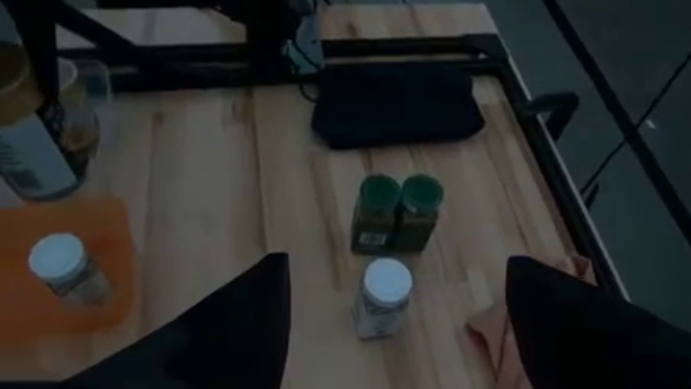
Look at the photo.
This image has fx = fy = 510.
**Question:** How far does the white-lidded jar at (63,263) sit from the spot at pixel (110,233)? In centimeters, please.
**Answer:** 12.6

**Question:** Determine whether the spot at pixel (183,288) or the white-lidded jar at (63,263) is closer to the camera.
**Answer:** white-lidded jar at (63,263)

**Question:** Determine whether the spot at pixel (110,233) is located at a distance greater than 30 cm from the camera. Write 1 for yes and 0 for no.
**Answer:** 1

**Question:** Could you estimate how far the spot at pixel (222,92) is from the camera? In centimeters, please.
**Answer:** 74.5

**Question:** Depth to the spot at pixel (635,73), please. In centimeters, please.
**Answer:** 225.8

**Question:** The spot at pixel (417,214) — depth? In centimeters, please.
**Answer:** 54.8

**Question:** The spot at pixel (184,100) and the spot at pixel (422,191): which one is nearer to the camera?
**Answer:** spot at pixel (422,191)

